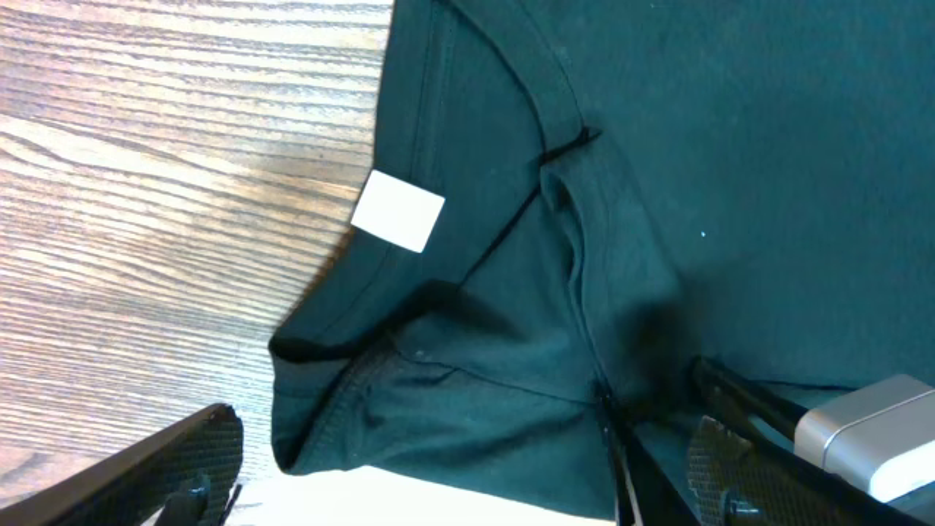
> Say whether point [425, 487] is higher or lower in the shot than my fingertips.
Lower.
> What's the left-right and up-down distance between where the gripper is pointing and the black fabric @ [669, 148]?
9.4 cm right and 2.3 cm up.
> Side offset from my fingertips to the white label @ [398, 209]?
3.2 cm left.
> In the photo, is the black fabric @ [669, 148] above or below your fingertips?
Above.
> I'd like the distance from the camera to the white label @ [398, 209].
About 21.6 cm.
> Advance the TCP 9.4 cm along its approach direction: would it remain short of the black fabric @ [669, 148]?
Yep.
